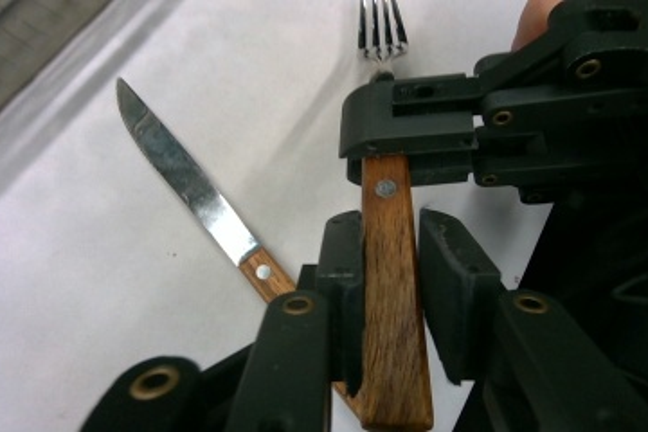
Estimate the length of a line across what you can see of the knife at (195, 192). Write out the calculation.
Physical size ≈ 1.4 cm
Endpoints: (184, 202), (209, 181)
Apparent size = √((209 - 184)² + (202 - 181)²) = 33 px
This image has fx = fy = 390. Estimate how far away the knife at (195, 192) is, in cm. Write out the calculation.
Depth = focal length × physical size / apparent size = 390 × 1.4 / 33 = 16.5 cm
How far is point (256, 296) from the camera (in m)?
0.17
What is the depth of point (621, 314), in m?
0.19
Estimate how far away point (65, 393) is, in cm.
14.7
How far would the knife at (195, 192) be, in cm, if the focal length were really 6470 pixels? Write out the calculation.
Depth = focal length × physical size / apparent size = 6470 × 1.4 / 33 = 274.5 cm
